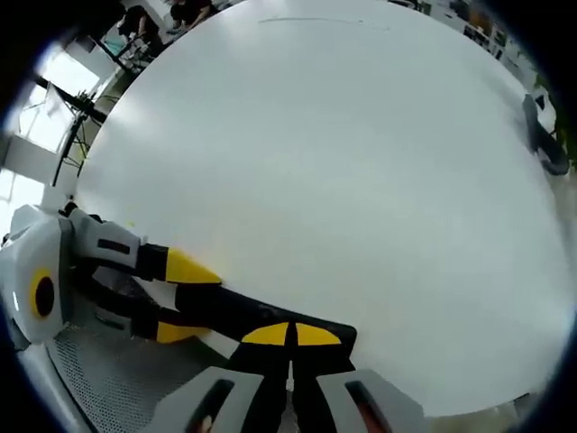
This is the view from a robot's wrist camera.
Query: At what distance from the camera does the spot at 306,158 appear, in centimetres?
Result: 15.3 cm.
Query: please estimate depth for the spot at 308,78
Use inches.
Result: 6.6 in.
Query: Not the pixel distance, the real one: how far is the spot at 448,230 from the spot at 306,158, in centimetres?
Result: 14.0 cm.
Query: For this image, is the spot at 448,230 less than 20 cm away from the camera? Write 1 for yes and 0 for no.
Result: 1
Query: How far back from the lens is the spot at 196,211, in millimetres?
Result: 167 mm.
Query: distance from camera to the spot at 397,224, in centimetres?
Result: 13.1 cm.
